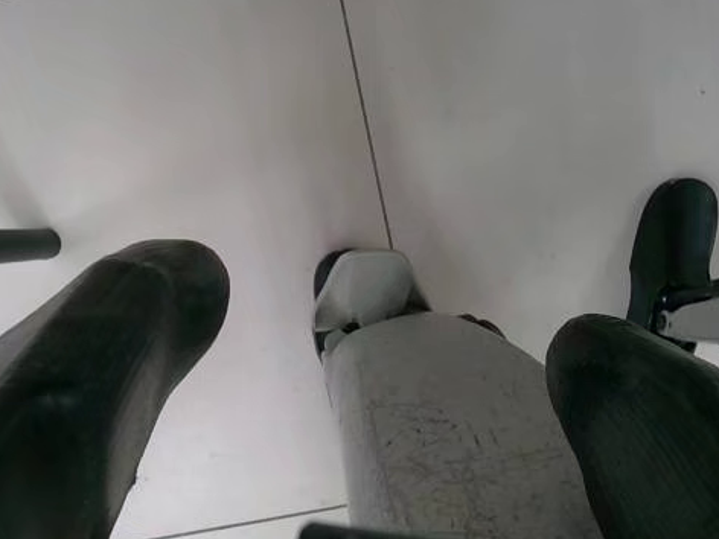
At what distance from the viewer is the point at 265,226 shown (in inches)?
23.15

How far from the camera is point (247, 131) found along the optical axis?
0.580 m

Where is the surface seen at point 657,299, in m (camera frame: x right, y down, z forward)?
(0.279, 0.028, 0.584)

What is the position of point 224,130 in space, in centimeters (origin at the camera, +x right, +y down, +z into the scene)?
(-12.5, -12.9, 58.0)

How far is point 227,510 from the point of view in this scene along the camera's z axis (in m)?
0.617

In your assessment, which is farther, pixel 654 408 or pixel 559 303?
pixel 559 303

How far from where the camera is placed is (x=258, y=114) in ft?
1.898

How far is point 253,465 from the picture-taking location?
2.006 ft

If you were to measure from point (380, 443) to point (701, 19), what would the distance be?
1.919ft

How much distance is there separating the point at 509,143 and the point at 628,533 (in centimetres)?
53.3

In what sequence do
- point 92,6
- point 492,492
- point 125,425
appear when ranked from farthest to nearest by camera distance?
point 92,6 → point 492,492 → point 125,425

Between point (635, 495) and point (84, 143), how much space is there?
0.599 metres

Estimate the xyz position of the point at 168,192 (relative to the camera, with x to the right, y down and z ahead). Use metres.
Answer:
(-0.180, -0.072, 0.584)

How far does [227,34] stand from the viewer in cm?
57.2

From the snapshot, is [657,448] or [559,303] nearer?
[657,448]

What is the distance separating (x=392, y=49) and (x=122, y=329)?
54.5 centimetres

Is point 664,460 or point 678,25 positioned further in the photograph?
point 678,25

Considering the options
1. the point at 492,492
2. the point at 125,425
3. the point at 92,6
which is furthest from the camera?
the point at 92,6

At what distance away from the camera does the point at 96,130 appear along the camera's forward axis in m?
0.578

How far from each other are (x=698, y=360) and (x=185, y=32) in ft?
1.895

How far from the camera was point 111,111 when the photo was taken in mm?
577

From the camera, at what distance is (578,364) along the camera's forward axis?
0.094 m

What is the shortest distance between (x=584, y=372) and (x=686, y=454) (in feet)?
0.075
